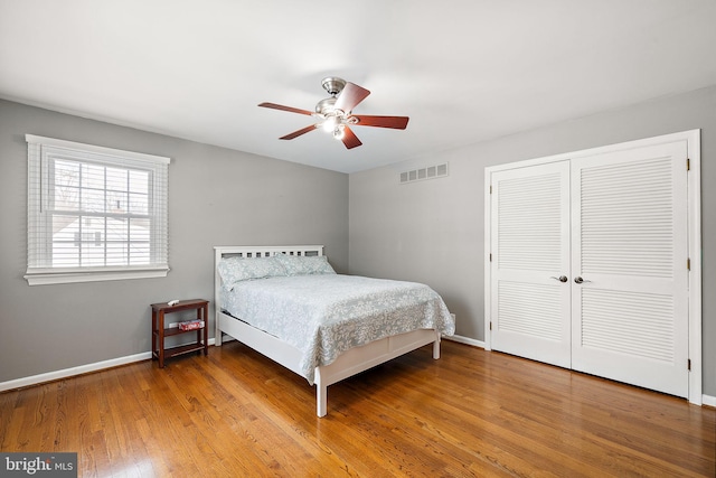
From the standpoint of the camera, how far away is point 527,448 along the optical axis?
1.98 metres

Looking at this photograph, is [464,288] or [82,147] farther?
[464,288]

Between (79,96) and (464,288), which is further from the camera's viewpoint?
(464,288)

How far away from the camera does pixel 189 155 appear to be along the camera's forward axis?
150 inches

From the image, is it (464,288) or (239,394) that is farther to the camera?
(464,288)

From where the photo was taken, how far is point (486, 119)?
319cm

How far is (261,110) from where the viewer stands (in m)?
2.99

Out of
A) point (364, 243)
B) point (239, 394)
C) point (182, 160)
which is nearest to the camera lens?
point (239, 394)

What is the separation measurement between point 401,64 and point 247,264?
2.83 metres

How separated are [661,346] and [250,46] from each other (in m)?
3.99

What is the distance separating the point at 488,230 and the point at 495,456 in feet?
8.07

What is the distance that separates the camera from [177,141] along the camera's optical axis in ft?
12.2

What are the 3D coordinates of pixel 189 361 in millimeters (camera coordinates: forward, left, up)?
(3449, 1836, -1329)

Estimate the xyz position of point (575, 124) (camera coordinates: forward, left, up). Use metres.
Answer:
(3.16, -2.17, 1.14)

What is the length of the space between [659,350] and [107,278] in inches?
204

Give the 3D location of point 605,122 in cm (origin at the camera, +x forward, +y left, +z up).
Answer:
(298, -234, 110)

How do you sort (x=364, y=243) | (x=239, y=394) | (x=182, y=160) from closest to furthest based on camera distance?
(x=239, y=394) → (x=182, y=160) → (x=364, y=243)

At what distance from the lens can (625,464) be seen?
183 cm

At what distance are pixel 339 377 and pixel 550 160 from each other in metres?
3.00

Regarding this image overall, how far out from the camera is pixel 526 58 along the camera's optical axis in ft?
7.04

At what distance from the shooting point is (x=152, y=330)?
3455mm

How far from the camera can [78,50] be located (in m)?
2.08

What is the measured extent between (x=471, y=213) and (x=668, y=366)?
224 cm
